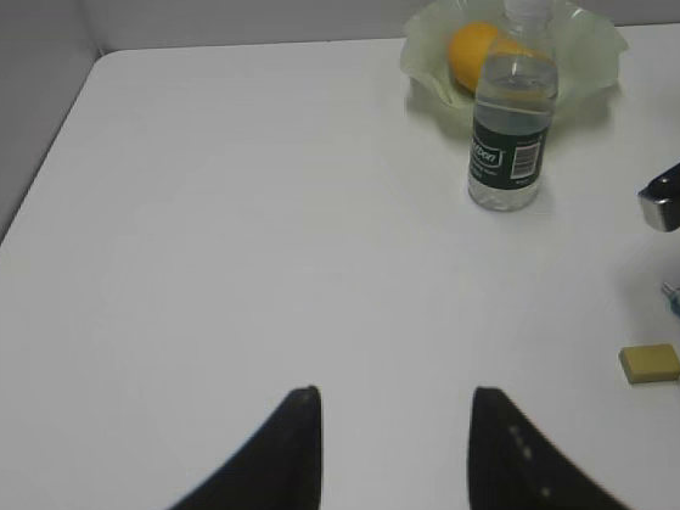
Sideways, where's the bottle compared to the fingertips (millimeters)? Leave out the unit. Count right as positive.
+90

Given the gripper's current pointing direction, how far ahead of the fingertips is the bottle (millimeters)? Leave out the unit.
342

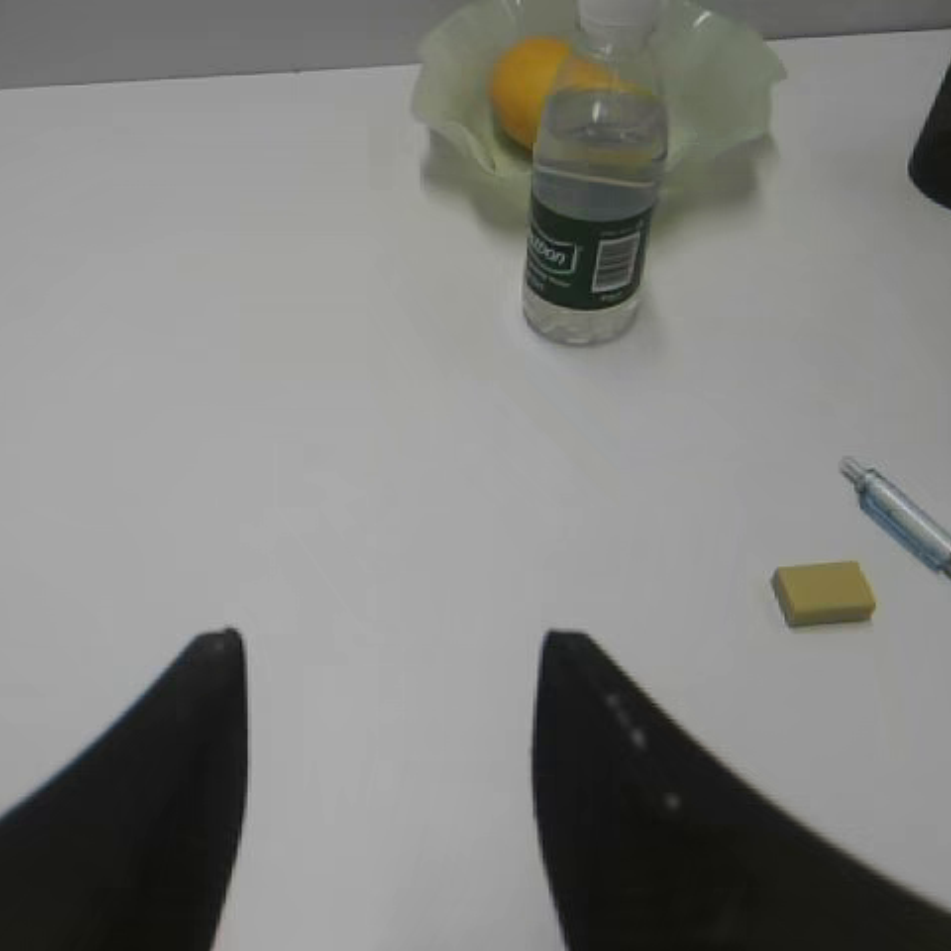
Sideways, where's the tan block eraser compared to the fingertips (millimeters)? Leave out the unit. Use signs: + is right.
+174

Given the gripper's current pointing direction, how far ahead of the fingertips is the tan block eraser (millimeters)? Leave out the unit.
238

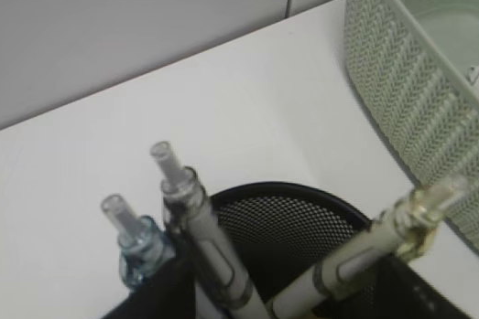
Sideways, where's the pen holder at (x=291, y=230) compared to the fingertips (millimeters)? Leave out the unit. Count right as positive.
+4

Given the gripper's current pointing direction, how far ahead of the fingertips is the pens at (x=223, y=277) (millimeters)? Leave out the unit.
18

